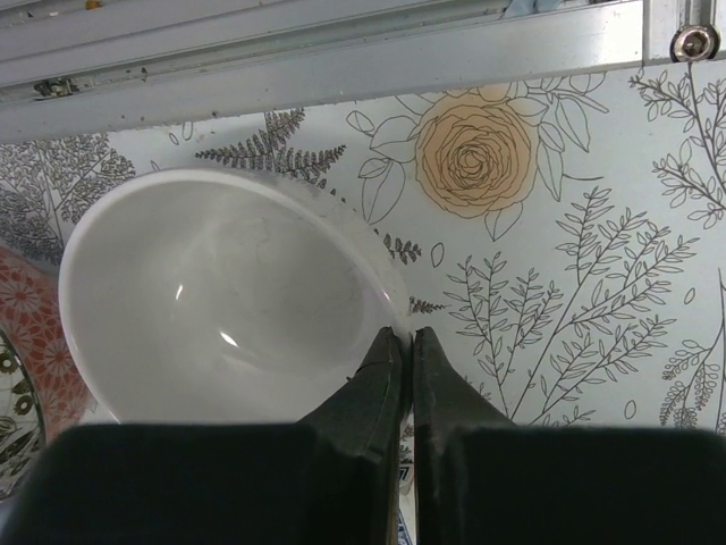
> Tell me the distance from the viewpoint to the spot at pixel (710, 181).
13.7 centimeters
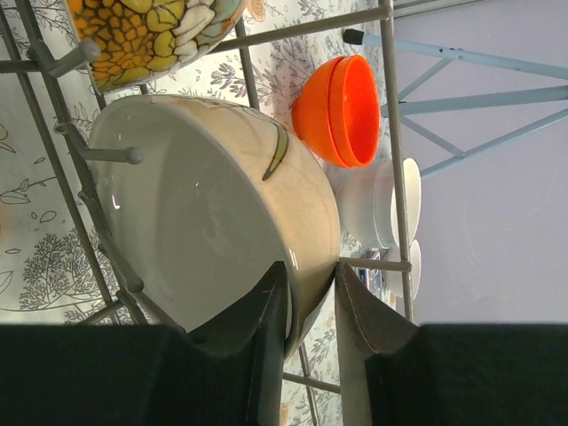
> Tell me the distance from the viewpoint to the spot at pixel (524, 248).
67.4 centimeters
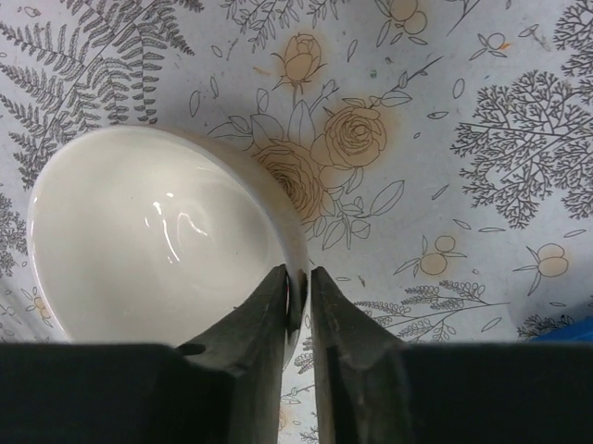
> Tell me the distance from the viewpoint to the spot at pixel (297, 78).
17.2 centimeters
